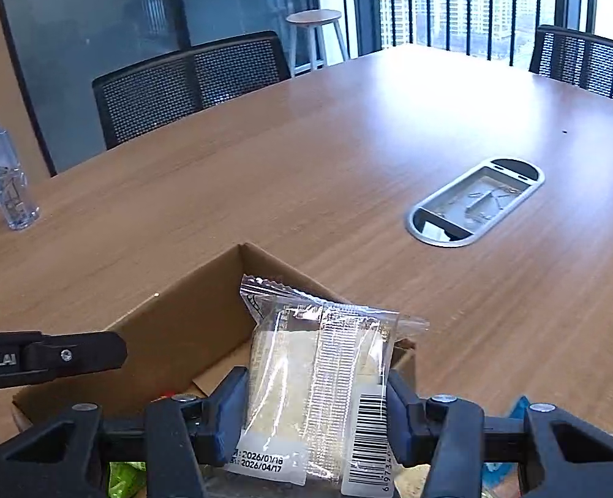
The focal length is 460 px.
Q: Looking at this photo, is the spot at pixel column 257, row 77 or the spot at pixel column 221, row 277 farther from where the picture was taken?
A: the spot at pixel column 257, row 77
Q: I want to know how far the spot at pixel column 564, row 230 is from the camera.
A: about 0.470 metres
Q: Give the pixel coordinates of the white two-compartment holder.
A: not found
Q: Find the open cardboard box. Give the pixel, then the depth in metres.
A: column 179, row 323, 0.314 metres
